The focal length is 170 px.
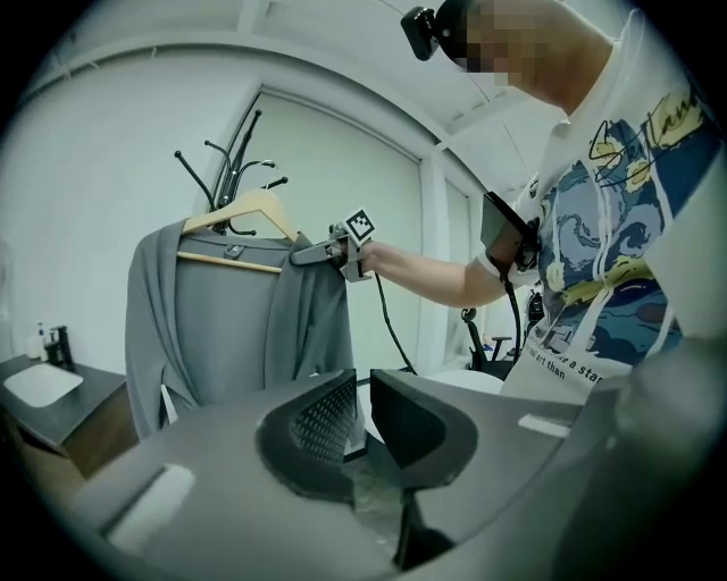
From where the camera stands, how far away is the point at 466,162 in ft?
4.774

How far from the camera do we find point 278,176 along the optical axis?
82.5 cm

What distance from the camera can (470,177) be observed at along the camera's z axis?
1636 mm

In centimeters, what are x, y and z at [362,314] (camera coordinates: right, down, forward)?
(-0.9, 17.1, 111.3)

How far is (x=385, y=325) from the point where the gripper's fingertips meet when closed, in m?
1.130

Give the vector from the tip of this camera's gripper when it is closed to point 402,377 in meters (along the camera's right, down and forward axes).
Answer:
(0.014, -0.002, -0.018)

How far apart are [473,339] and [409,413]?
1.760 meters

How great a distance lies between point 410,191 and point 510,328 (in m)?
2.130

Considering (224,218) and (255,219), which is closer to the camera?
(224,218)

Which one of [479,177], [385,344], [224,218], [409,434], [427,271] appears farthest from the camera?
[479,177]

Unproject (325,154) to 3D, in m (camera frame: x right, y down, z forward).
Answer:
(-0.258, -0.894, 0.956)

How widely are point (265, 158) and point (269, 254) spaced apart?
910 millimetres

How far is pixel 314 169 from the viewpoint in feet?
3.043

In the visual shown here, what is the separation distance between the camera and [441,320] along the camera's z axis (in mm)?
1357

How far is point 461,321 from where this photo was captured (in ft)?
6.054

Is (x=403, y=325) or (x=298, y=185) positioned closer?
(x=298, y=185)

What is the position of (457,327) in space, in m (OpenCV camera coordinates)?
(1.061, 0.441, 1.796)

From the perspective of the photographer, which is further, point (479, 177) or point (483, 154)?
point (479, 177)

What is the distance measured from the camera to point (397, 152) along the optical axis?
1.283 metres

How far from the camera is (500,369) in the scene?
1248 millimetres

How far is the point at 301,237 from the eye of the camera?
1.112ft

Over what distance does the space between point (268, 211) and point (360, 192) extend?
38.49 inches

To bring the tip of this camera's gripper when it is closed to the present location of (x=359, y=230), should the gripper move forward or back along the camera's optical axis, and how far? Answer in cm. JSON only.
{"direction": "forward", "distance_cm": 23.6}

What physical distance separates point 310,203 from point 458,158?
5.553 ft

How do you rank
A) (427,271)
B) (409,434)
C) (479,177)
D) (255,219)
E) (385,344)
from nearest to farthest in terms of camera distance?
(409,434)
(427,271)
(255,219)
(385,344)
(479,177)

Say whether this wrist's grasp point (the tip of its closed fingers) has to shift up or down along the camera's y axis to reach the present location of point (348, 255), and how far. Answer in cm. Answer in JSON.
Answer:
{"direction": "up", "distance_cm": 12.5}

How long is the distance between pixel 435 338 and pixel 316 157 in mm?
1602
